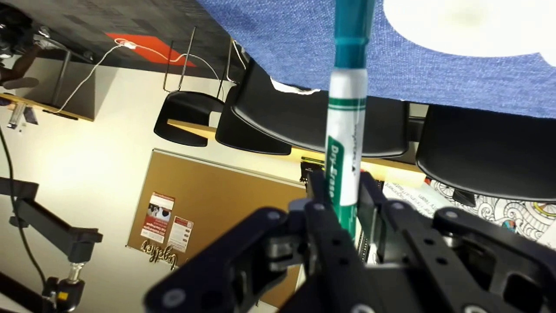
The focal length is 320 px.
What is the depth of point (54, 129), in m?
4.03
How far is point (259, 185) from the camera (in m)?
2.94
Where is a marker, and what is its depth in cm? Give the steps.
Pixel: (342, 107)
Edges: (327, 117), (364, 119)
Size in pixels = sqrt((364 - 327)**2 + (119 - 117)**2) = 37 px
Physical size ~ 1.7 cm
Distance = focal length * physical size / size in pixels = 320 * 1.7 / 37 = 14.7 cm
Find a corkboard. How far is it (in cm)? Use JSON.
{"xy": [219, 194], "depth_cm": 307.1}
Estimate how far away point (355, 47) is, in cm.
13.7
